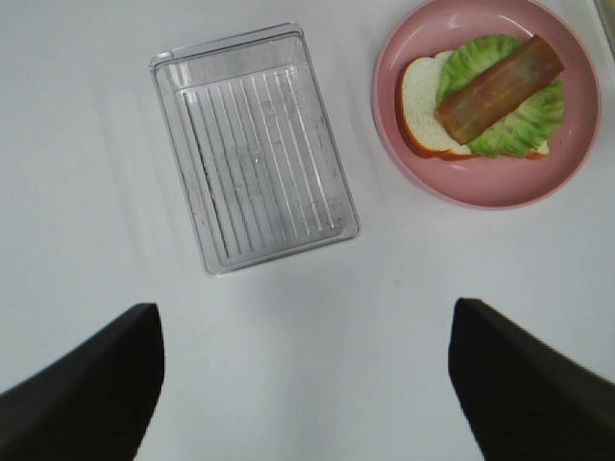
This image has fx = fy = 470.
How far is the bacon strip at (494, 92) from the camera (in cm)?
43.5
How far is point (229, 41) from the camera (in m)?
0.402
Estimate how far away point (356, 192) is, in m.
0.443
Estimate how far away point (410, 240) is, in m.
0.440
